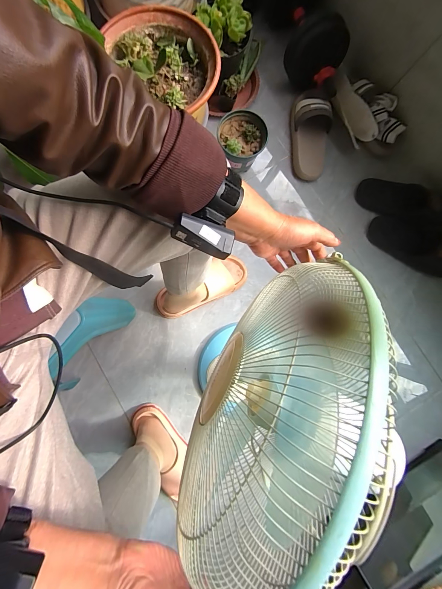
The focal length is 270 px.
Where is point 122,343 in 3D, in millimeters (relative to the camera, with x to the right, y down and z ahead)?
(-282, 129, 759)

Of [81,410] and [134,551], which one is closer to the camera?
[134,551]

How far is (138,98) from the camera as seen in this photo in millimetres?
215

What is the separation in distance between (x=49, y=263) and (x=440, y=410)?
1064 mm

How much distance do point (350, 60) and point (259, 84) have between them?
0.897 feet

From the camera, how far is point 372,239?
0.848m

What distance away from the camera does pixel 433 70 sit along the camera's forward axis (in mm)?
697

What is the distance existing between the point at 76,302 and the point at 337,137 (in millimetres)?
886

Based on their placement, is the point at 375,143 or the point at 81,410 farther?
the point at 375,143

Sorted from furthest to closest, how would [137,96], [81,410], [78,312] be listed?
1. [81,410]
2. [78,312]
3. [137,96]

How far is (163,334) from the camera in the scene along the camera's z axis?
77.6cm

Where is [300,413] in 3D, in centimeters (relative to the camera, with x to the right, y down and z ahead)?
(9.7, 14.7, 37.8)

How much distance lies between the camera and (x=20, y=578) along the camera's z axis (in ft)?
0.769

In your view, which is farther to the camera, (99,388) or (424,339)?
(424,339)

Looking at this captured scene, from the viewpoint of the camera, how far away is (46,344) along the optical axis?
388mm

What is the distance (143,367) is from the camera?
2.512 feet

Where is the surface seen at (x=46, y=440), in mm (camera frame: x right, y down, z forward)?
(-238, 193, 369)

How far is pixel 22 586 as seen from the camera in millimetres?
233

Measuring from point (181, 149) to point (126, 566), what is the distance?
1.370ft

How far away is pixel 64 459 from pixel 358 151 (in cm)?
104.2

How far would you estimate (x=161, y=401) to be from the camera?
0.771 m

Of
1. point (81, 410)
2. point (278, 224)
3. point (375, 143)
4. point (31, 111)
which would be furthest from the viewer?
point (375, 143)

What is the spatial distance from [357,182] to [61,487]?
3.286 feet
